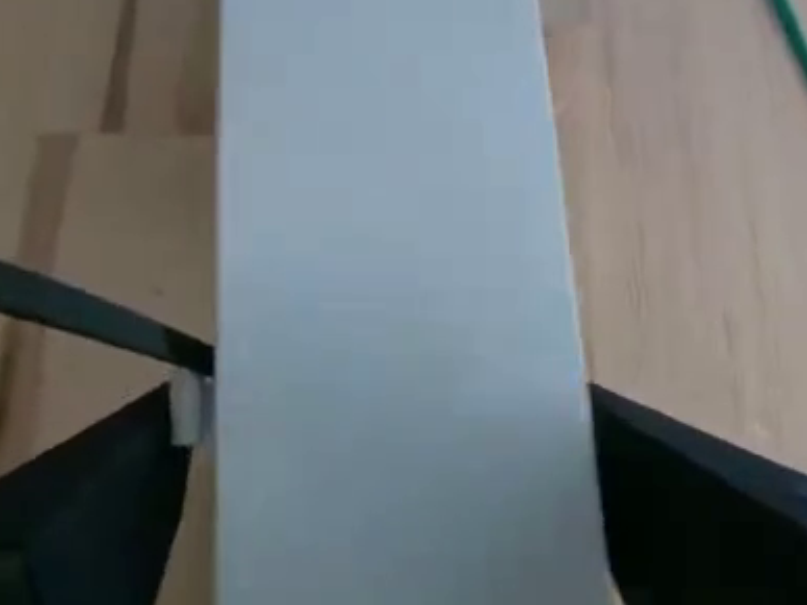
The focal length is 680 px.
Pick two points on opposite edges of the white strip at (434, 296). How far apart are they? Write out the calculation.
Real size ≈ 4.6 cm
Edge pixels: (222, 296), (572, 296)
Apparent size = 572 − 222 = 350 px
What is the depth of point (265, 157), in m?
0.093
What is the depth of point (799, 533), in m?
0.062
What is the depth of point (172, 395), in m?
0.094
